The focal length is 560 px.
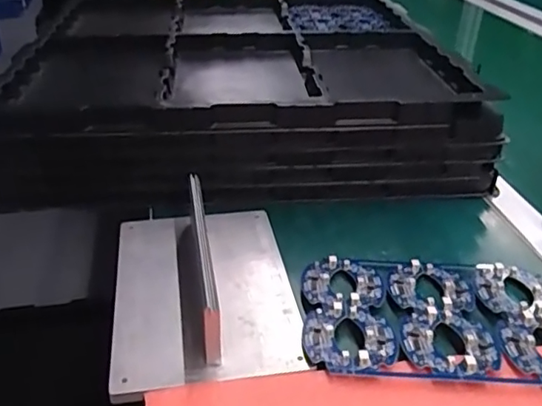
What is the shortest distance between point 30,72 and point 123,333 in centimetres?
39.7

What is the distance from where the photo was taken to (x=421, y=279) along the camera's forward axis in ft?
1.568

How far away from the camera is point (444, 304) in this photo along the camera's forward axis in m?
0.441

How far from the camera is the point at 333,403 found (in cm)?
36.4

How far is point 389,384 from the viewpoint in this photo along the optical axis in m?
0.379

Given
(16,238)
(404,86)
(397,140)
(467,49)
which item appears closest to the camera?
(397,140)

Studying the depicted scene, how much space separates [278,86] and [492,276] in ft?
1.046

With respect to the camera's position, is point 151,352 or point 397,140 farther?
point 397,140

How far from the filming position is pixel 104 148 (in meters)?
0.531

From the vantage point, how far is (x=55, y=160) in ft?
1.757

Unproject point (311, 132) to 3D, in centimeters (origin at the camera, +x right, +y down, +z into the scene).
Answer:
(3.9, -6.9, 54.9)

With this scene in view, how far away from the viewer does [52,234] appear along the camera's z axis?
1.770m

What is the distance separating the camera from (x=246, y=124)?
21.34 inches

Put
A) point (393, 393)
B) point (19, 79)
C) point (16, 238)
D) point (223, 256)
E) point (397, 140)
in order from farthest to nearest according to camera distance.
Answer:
point (16, 238) > point (19, 79) > point (397, 140) > point (223, 256) > point (393, 393)

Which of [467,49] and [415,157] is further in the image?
[467,49]

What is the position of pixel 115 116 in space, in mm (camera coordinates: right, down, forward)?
(-147, -82, 526)

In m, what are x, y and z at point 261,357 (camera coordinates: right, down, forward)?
(-0.007, 0.110, 0.403)

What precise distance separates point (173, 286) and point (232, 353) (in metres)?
0.085

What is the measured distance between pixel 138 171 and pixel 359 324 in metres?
0.266

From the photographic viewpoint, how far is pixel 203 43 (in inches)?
29.15

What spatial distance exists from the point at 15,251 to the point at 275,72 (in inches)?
54.62

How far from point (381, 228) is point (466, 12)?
44.18 inches

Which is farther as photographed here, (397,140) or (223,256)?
(397,140)
